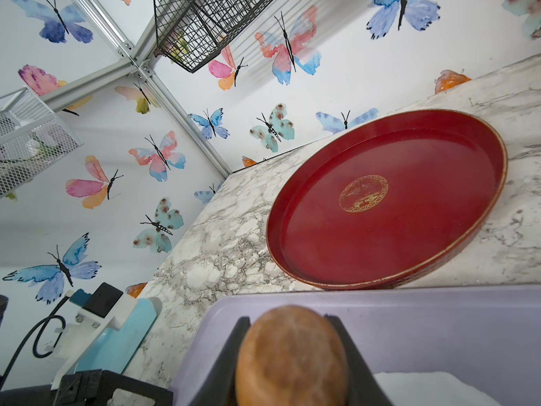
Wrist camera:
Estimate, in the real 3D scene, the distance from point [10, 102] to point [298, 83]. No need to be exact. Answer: roughly 509 millimeters
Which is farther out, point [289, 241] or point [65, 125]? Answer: point [65, 125]
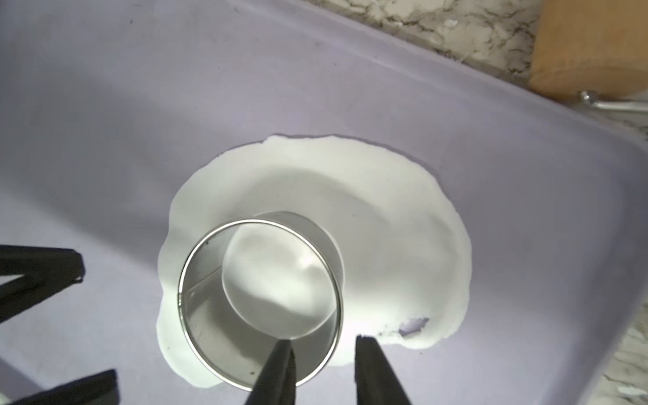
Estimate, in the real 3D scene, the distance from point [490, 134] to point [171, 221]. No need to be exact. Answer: roughly 174 millimeters
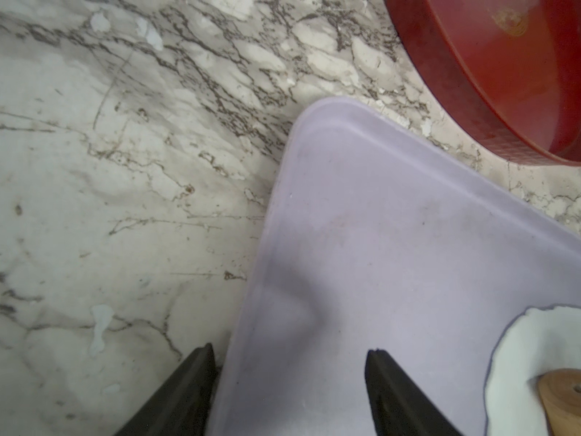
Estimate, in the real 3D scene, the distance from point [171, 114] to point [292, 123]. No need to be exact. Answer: roughly 56 millimeters
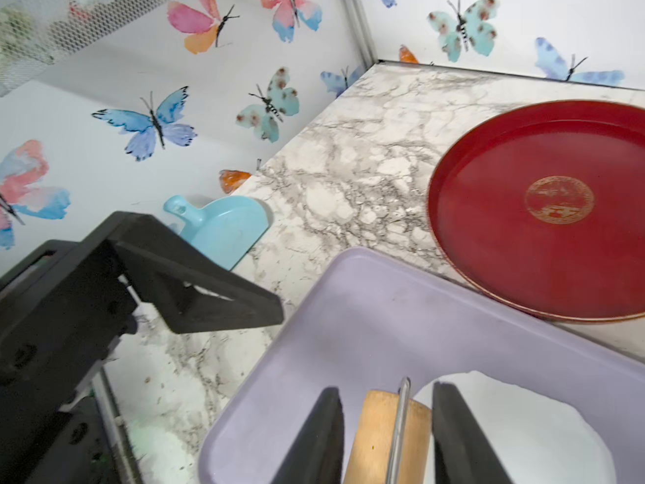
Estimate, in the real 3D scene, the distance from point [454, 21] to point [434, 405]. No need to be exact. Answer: roughly 668 millimeters
